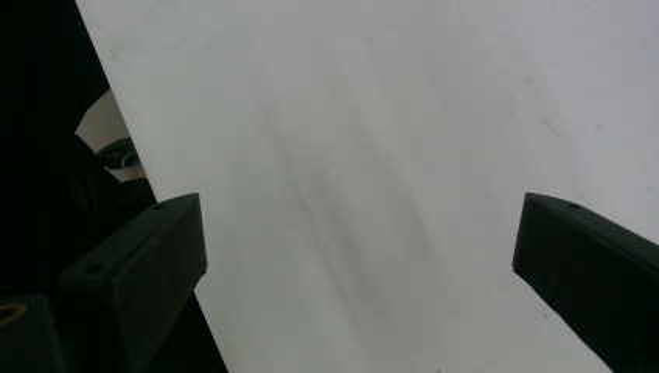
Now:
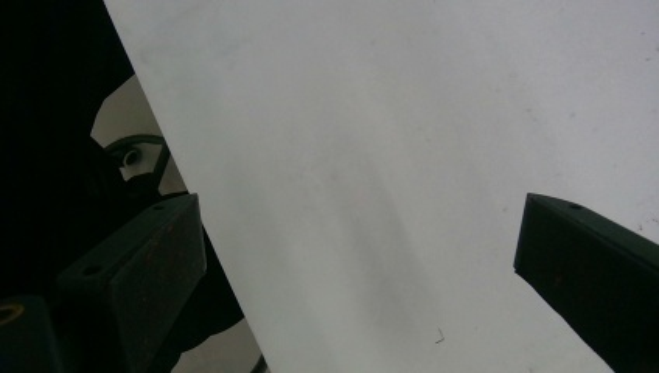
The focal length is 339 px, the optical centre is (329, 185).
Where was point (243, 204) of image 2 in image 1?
[219, 220]
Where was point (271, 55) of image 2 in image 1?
[254, 53]
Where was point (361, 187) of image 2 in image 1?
[352, 204]
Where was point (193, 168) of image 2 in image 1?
[165, 179]
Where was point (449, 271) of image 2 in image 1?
[452, 303]
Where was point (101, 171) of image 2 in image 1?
[89, 175]
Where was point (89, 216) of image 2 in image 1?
[71, 223]
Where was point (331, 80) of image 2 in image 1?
[321, 82]
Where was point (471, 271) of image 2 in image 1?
[477, 304]
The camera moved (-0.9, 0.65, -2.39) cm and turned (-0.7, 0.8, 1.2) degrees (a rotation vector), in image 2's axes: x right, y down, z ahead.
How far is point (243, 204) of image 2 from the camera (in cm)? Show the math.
In image 1: (219, 220)
Lens distortion: small
With the camera's turn undone = (219, 220) rotated by (0.7, -0.8, -1.2) degrees = (215, 218)
Shift in x = 215 - 243 = -28 px
Pixels from centre = 215 - 329 = -114 px
Depth = (focal length · move right - pixels from centre · move ahead) / shift = (339 · (-0.9) - (-114) · (-2.39)) / (-28) = (-305.1 - 272.46) / (-28) = -577.56 / (-28) = 20.6 cm
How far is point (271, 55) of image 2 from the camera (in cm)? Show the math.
In image 1: (254, 53)
Lens distortion: small
With the camera's turn undone = (254, 53) rotated by (0.7, -0.8, -1.2) degrees = (246, 49)
Shift in x = 246 - 271 = -25 px
Pixels from centre = 246 - 329 = -83 px
Depth = (focal length · move right - pixels from centre · move ahead) / shift = (339 · (-0.9) - (-83) · (-2.39)) / (-25) = (-305.1 - 198.37) / (-25) = -503.47 / (-25) = 20.1 cm
